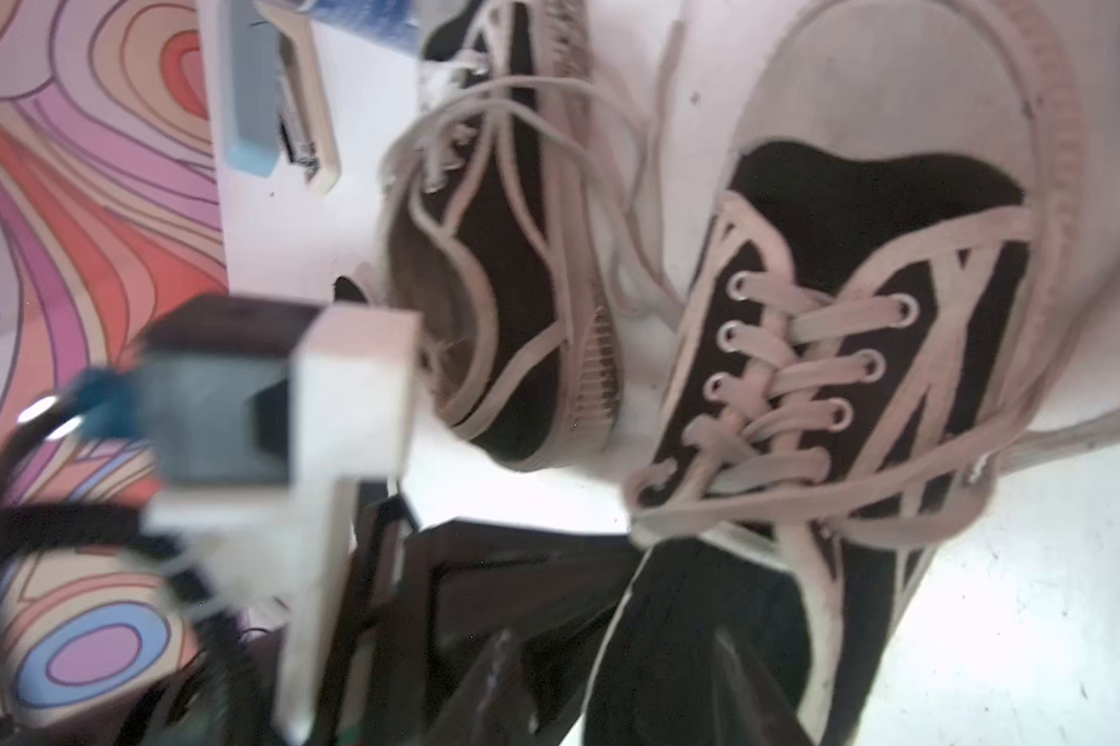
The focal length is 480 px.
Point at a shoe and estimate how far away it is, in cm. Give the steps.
Pixel: (481, 221)
Opposite edges: (380, 219), (584, 201)
Span in the image = sqrt((584 - 380)^2 + (219 - 201)^2) = 205 px
Actual span: about 8.7 cm
Distance from the camera = focal length * actual span / span in the image = 480 * 8.7 / 205 = 20.4 cm
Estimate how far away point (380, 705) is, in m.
0.114
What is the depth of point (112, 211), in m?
0.529
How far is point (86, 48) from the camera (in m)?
0.508
